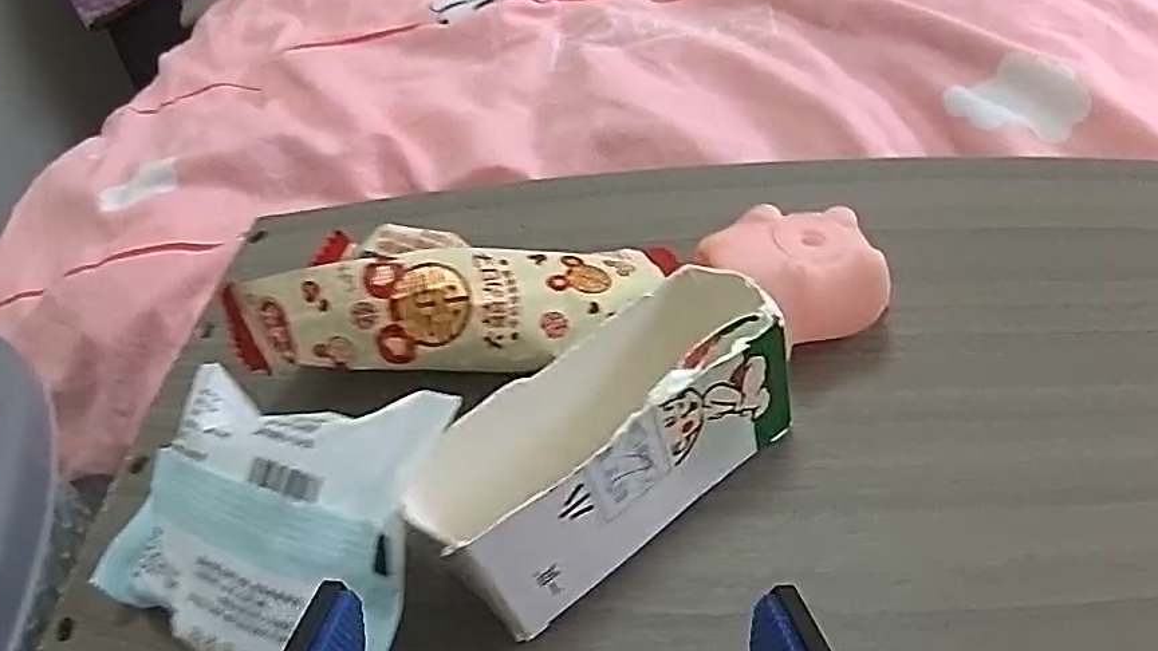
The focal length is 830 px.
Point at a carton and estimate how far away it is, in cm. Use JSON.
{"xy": [583, 458], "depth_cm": 15.2}
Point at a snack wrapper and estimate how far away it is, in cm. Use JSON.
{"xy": [412, 296], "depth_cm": 20.4}
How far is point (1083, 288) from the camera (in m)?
0.19
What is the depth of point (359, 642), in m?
0.12
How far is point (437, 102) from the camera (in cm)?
49.3
